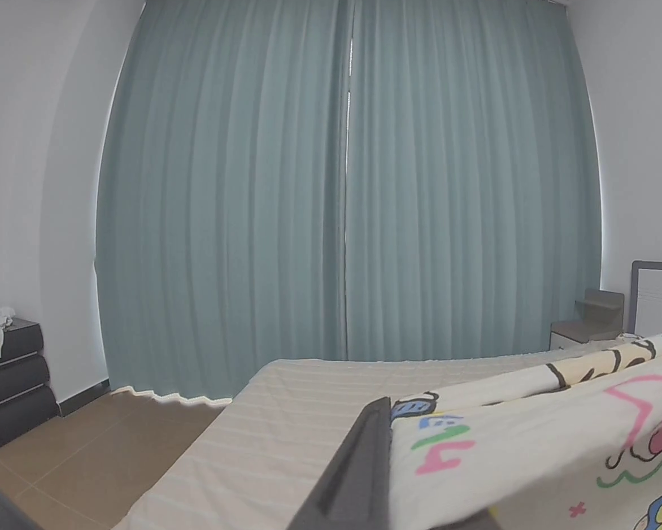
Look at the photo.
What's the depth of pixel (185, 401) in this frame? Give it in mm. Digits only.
1763
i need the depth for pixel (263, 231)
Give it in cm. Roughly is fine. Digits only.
161
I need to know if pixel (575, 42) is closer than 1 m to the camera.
no
